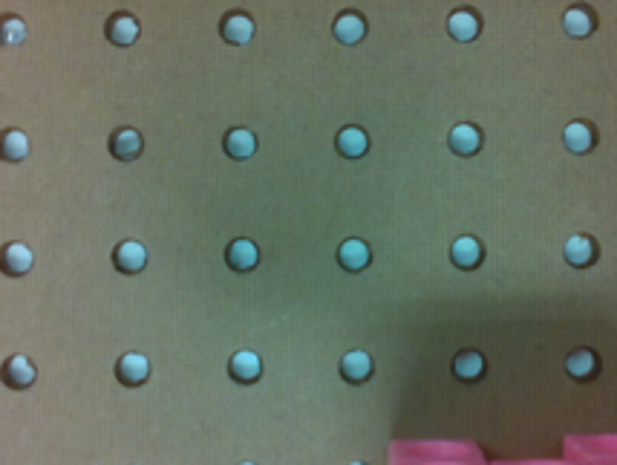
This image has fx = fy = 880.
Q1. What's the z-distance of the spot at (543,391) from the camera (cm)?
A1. 19.4 cm.

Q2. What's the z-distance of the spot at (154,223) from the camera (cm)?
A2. 20.0 cm.

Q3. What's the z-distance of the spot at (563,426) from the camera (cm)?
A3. 19.3 cm.

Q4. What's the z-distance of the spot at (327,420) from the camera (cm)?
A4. 19.7 cm.

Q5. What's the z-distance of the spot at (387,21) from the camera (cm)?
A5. 19.7 cm.

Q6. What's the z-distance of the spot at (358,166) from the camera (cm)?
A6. 19.7 cm.

